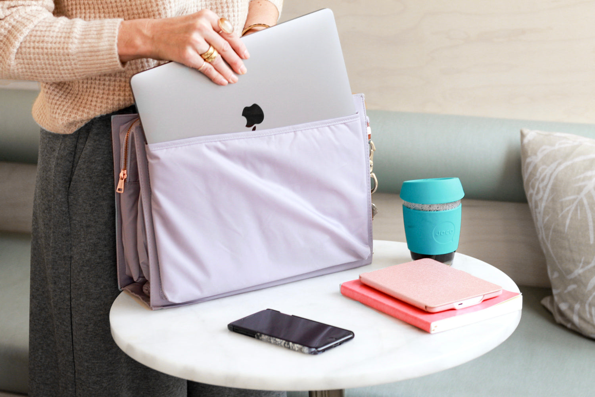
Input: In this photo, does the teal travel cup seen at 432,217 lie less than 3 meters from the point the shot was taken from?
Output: yes
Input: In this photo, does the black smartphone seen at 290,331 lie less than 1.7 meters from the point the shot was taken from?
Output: yes
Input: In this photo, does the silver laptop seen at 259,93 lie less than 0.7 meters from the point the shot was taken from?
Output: no
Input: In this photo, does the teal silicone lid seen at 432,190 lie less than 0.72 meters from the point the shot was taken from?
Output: no
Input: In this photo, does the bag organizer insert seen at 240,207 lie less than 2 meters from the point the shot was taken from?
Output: yes
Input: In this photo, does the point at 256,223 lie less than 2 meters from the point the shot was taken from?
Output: yes
